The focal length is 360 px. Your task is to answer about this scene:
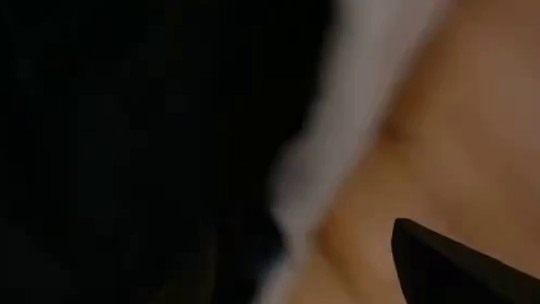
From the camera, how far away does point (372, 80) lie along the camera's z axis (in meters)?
0.152

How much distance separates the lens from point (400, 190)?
177 millimetres

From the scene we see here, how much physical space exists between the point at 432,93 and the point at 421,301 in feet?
0.372

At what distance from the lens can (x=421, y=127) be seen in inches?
6.80

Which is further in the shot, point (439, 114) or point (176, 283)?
point (439, 114)

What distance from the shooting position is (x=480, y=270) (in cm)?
7.1

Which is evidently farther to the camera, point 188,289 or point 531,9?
point 531,9

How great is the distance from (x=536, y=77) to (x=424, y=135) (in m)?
0.049

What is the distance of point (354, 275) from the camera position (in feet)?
0.618

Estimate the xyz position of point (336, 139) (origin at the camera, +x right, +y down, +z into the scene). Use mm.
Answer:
(30, -5, 162)

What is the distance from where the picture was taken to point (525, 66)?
0.490 ft

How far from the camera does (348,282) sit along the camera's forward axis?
19.0 centimetres

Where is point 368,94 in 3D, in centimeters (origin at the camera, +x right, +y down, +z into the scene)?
(4.2, -2.4, 15.3)

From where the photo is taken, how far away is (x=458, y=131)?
163 mm

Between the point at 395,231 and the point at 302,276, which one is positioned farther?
the point at 302,276

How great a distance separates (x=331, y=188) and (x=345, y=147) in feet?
0.068

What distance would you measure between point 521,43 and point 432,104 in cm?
4.2

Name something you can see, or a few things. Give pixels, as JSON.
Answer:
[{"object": "black cloth", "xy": [84, 137]}]
